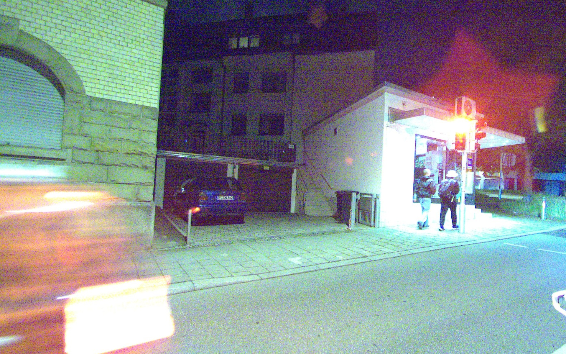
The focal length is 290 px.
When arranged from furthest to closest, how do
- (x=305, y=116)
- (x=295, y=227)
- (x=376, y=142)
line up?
(x=305, y=116) > (x=376, y=142) > (x=295, y=227)

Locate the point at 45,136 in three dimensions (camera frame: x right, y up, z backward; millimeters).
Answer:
(-4115, 712, -4993)

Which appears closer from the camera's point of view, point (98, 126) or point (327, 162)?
point (98, 126)

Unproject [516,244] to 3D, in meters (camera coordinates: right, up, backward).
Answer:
(5.67, -1.54, -7.12)

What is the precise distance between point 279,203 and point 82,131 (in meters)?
9.38

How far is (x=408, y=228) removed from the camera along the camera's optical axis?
8.46 metres

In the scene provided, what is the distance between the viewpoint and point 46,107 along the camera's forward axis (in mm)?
5000

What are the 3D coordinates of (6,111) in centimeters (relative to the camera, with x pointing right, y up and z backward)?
(-453, 106, -471)

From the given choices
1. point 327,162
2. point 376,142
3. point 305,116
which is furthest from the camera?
point 305,116

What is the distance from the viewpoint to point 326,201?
12938mm

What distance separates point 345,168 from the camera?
37.0 ft

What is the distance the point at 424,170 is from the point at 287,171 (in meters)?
6.33

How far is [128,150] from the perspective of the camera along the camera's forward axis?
538 centimetres

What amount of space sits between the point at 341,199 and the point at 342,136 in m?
2.92

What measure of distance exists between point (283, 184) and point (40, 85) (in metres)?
9.86

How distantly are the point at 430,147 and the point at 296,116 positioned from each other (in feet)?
27.9

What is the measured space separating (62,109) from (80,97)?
13.1 inches

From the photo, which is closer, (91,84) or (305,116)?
(91,84)

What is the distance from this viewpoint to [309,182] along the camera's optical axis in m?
14.9

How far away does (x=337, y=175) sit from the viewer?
11971 mm

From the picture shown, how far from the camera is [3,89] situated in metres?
4.70

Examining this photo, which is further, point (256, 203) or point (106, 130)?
point (256, 203)

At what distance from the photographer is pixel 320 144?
13964mm
